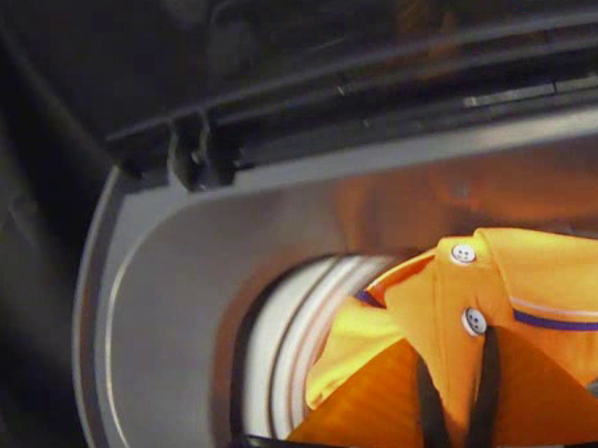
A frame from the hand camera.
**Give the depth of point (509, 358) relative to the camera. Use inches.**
~4.5 in

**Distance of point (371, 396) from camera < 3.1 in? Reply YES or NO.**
NO

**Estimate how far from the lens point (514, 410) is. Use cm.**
~8.9 cm

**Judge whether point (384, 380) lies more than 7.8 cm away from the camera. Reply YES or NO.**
YES

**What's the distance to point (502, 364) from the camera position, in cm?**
~11.1 cm

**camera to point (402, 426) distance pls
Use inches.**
~3.7 in

